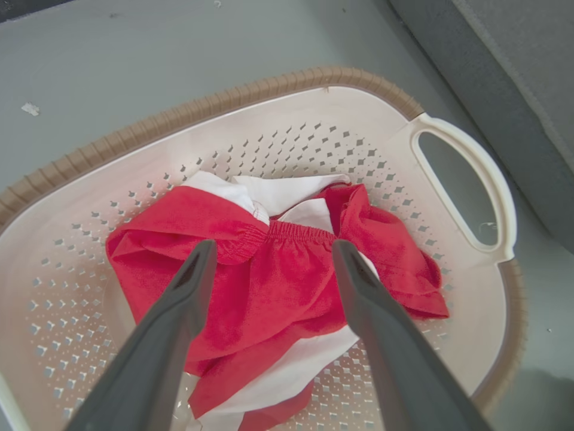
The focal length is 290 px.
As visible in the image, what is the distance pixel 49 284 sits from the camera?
175 mm

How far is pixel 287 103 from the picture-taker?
19.4 centimetres

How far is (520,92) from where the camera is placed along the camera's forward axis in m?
0.294

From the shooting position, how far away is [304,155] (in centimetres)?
26.6

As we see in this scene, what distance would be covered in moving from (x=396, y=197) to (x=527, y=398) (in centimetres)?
34.6

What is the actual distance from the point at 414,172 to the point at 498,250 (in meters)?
0.076

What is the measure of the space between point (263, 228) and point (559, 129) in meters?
0.313

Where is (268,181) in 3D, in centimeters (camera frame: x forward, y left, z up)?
(25.2, 1.6, 2.9)

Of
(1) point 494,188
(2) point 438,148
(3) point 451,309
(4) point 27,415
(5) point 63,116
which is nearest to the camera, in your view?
(4) point 27,415

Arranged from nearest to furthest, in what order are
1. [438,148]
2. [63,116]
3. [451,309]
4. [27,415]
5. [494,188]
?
[27,415]
[494,188]
[451,309]
[63,116]
[438,148]

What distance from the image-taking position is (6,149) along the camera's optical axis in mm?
270

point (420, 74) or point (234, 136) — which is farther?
point (420, 74)

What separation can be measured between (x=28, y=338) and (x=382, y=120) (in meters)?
0.255

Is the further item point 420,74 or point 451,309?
point 420,74

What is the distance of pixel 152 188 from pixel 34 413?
5.23 inches

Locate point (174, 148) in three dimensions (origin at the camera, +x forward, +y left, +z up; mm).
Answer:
(176, 68, 40)

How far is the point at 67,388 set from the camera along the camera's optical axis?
6.37 inches

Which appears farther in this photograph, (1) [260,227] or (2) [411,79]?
(2) [411,79]

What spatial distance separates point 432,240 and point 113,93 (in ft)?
1.143

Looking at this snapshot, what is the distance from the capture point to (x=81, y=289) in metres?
0.204

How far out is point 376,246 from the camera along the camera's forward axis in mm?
211

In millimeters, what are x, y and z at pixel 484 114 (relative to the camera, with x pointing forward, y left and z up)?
(353, -241, 123)

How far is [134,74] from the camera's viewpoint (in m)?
0.323
